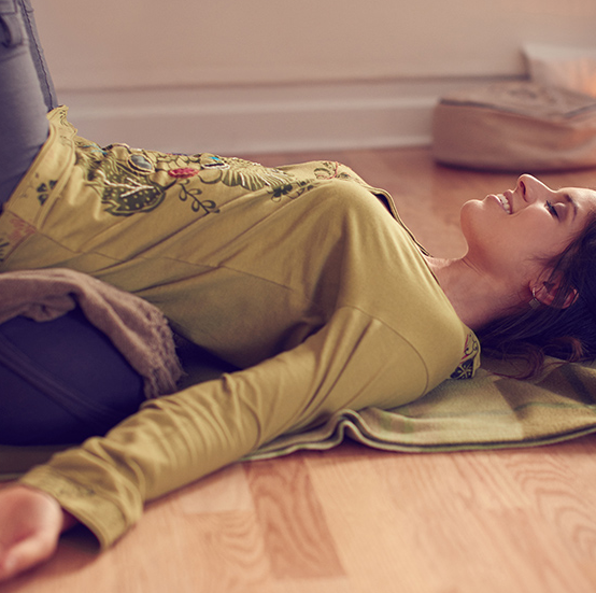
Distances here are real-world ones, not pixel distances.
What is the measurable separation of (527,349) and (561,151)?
1.81 m

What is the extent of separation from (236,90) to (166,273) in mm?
2237

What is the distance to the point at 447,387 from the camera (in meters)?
1.44

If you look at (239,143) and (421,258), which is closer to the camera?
(421,258)

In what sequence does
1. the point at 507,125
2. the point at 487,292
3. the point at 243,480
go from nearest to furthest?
the point at 243,480 → the point at 487,292 → the point at 507,125

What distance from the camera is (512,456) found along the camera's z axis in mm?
1250

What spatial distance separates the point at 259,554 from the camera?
3.30 feet

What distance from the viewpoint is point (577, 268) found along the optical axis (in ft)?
4.58

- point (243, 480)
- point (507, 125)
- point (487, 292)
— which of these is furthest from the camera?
point (507, 125)

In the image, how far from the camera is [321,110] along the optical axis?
344 centimetres

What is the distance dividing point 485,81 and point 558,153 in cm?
70

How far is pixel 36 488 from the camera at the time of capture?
0.97 m

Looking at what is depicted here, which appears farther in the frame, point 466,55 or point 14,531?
point 466,55

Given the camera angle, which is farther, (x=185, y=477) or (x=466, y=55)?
(x=466, y=55)

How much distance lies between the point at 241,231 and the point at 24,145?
0.36 m

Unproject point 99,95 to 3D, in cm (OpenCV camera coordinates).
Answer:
(-81, -82, 325)

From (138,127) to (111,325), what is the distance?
2.27 m

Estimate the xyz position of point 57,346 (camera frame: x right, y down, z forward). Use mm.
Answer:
(-350, 72, 1157)

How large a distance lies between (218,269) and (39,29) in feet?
7.42

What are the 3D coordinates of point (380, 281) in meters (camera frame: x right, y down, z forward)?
(0.13, -0.02, 1.25)

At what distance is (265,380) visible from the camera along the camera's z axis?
115 cm

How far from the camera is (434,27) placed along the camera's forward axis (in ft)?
11.3

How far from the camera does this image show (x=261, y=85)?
339cm
